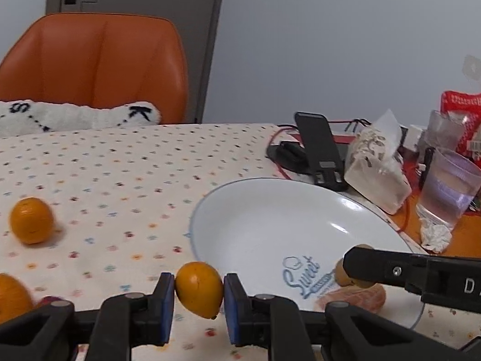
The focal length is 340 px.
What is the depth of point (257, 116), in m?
1.46
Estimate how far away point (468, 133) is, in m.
0.50
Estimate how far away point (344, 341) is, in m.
0.07
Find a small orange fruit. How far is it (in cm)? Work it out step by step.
Location: (199, 289)
Opposite edges: (195, 314), (202, 262)
Span in pixels = √((202 − 195)² + (314 − 262)²) = 52 px
Physical span ≈ 2.4 cm
Depth = focal length × physical span / span in pixels = 340 × 2.4 / 52 = 15.7 cm
